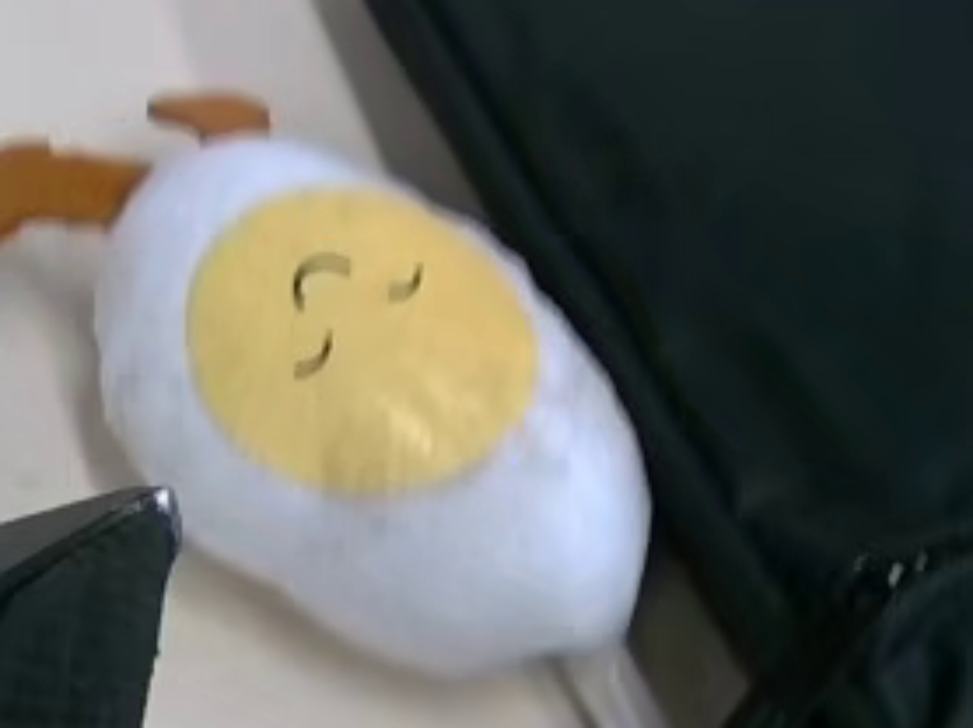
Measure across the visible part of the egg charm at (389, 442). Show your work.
Real span ≈ 9.2 cm
Endpoints: (171, 162), (553, 653)
Span in the image = √((553 − 171)² + (653 − 162)²) = 622 px
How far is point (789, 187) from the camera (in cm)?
23.5
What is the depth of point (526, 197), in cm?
23.5
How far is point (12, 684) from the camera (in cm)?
7.4
